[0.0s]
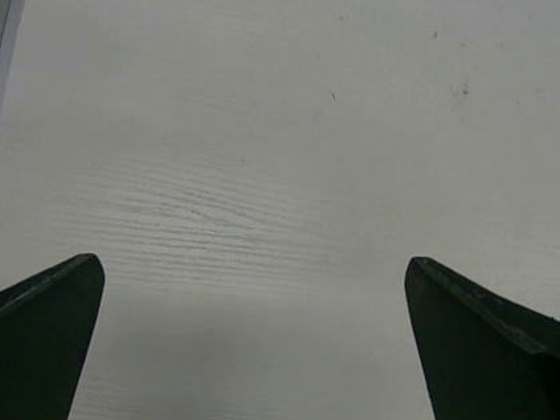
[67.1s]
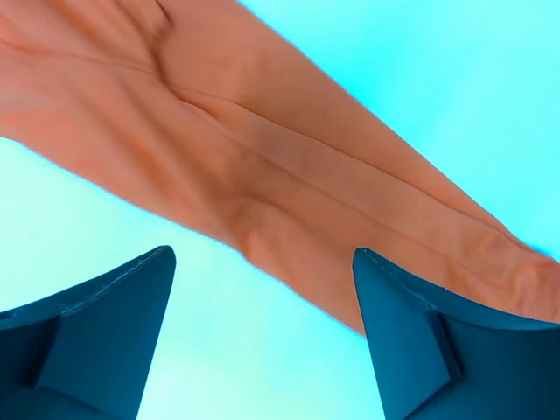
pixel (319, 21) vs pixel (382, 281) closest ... pixel (382, 281)
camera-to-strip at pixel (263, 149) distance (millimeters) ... 262
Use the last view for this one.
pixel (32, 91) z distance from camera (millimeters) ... 260
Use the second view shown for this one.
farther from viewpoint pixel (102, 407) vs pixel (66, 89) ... pixel (66, 89)
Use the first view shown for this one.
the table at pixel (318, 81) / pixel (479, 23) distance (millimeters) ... 131
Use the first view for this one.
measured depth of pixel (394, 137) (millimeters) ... 340
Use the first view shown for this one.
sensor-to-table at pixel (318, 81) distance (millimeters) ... 334
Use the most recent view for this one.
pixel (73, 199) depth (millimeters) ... 281
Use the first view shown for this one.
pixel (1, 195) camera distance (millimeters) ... 285
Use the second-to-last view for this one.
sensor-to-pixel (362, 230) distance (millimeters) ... 327
